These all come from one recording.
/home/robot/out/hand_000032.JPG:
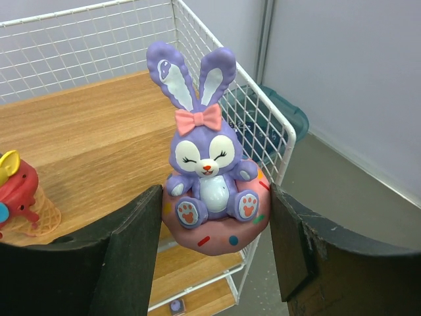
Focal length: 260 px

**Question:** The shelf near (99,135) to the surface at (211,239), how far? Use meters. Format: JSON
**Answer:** {"answer_m": 0.147}

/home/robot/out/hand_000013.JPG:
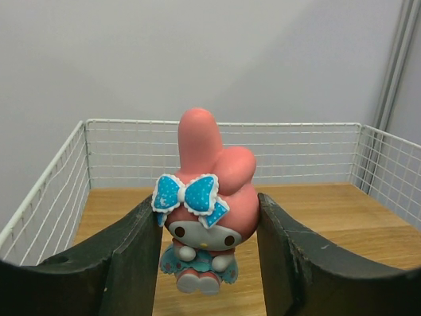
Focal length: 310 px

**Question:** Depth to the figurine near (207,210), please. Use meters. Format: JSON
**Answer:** {"answer_m": 0.112}

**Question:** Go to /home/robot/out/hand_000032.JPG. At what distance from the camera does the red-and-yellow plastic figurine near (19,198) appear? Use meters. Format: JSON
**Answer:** {"answer_m": 0.128}

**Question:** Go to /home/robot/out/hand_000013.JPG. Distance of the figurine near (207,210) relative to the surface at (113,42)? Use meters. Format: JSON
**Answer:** {"answer_m": 0.430}

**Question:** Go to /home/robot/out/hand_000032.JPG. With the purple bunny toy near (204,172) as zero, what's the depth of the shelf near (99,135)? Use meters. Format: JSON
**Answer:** {"answer_m": 0.095}

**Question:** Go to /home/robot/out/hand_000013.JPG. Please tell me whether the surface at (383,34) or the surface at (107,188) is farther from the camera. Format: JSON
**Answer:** {"answer": "surface at (383,34)"}

